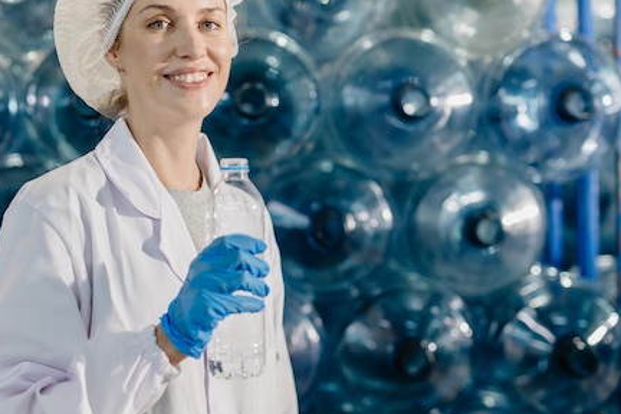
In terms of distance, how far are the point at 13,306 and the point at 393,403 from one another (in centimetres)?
165

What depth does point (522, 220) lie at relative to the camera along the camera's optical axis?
2.66 meters

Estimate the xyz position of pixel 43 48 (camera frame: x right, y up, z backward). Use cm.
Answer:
(-72, 43, -263)

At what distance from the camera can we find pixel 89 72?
1433mm

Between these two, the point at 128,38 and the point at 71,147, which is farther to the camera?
the point at 71,147

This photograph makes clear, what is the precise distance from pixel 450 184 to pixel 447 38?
1.40 feet

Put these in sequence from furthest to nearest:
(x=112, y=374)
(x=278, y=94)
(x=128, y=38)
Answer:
(x=278, y=94)
(x=128, y=38)
(x=112, y=374)

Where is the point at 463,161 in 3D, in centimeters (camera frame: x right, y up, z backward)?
(43, 13, -279)

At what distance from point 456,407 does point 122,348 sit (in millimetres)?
1839

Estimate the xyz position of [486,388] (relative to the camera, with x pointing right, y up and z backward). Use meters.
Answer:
(0.51, -0.53, -2.86)

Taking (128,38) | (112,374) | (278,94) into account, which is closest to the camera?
(112,374)

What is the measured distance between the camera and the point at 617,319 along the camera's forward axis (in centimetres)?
267

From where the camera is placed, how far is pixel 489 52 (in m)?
2.86

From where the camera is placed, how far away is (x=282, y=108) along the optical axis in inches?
99.1

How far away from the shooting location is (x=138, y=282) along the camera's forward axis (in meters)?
1.21

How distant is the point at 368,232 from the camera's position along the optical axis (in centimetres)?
259

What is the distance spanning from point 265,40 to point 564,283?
106cm

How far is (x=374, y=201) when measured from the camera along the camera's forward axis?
262 cm

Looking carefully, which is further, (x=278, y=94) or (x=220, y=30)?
(x=278, y=94)

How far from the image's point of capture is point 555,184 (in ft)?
10.6

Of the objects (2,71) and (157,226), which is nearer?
(157,226)

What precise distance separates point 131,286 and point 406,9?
1887mm

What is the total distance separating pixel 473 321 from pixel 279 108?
866 mm
